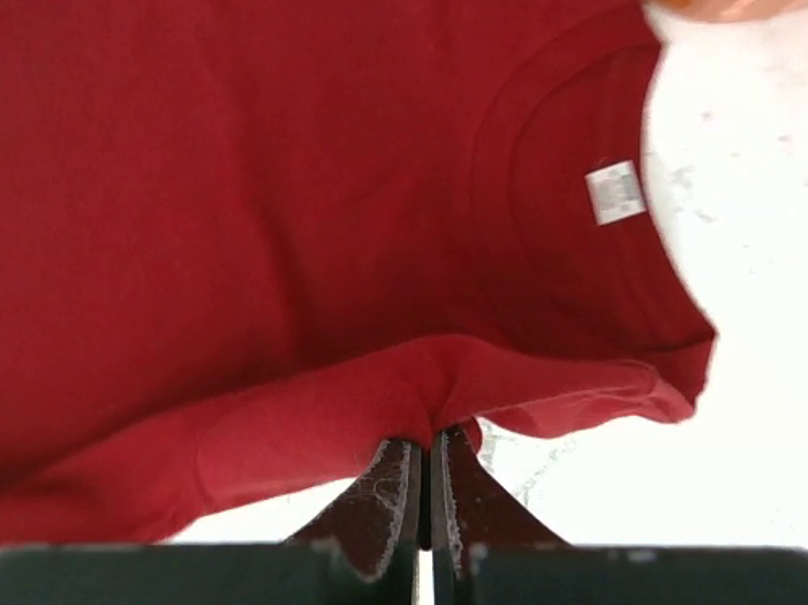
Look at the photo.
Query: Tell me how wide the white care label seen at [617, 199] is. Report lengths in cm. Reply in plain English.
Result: Width-wise, the white care label seen at [617, 199] comes in at 2.3 cm.
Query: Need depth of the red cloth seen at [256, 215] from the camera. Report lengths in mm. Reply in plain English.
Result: The estimated depth of the red cloth seen at [256, 215] from the camera is 328 mm.
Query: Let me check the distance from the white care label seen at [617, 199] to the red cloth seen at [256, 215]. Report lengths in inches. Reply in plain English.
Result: Taking depth into account, the white care label seen at [617, 199] and the red cloth seen at [256, 215] are 7.2 in apart.
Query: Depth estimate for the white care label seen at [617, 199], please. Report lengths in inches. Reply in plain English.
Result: The range from the camera to the white care label seen at [617, 199] is 12.1 in.
